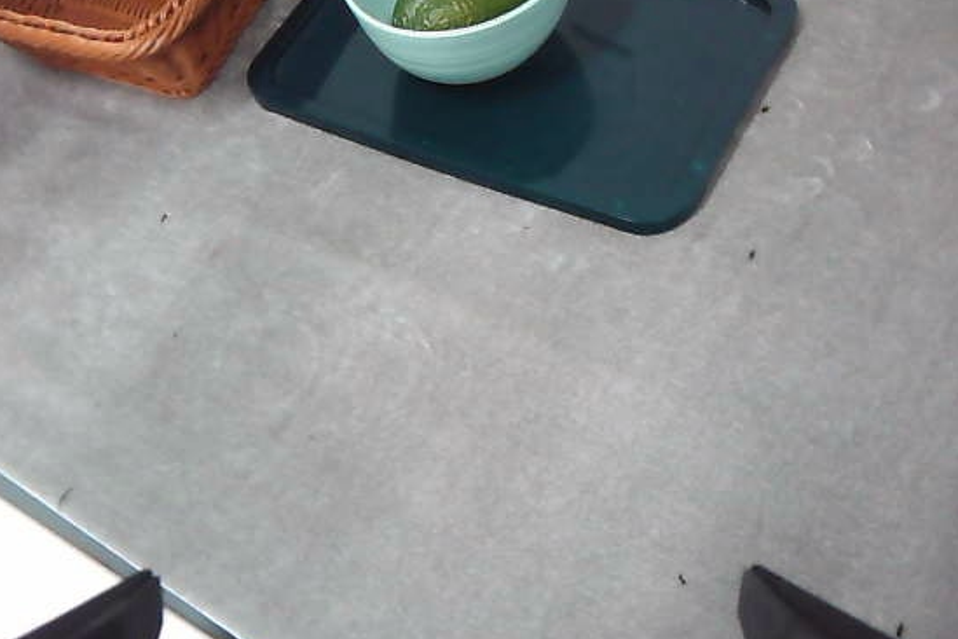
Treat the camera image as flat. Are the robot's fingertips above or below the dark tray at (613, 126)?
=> Below.
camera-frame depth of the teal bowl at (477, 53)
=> 37.9 cm.
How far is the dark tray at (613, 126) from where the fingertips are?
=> 32.6 cm.
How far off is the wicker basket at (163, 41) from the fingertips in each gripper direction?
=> Left 14.6 cm / up 9.9 cm / forward 33.7 cm.
